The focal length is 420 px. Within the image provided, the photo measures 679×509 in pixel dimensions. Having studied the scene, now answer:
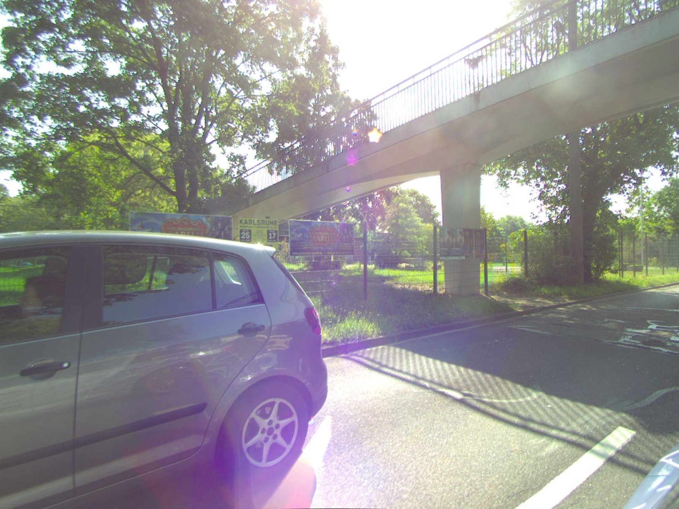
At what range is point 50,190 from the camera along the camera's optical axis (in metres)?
13.3

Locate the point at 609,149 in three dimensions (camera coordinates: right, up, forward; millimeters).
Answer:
(9441, 3547, 14769)

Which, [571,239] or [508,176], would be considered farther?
[508,176]

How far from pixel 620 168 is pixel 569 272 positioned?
3.98 m

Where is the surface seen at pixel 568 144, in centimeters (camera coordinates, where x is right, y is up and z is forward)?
(826, 382, 1523)

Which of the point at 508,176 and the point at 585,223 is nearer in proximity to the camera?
the point at 585,223

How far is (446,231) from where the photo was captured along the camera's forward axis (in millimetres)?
11350

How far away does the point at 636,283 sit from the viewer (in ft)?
48.4

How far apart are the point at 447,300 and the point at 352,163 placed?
6.12 m

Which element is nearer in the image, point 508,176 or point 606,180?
point 606,180

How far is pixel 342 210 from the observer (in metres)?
25.1

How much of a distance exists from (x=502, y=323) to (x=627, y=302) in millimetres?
5171

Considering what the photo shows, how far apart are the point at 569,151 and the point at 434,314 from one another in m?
10.3

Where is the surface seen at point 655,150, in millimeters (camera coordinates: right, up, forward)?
(11168, 3530, 14938)

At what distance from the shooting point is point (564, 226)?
52.9 ft

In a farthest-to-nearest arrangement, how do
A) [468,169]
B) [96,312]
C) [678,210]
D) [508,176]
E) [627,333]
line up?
[678,210]
[508,176]
[468,169]
[627,333]
[96,312]

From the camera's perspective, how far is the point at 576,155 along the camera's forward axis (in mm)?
14724

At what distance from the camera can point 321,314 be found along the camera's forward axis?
7904 mm

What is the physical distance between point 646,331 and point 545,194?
12.9 meters

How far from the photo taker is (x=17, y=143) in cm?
1495

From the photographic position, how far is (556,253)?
48.5 ft

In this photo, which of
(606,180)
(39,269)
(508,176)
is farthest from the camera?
(508,176)

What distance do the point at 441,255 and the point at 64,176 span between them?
1162 cm
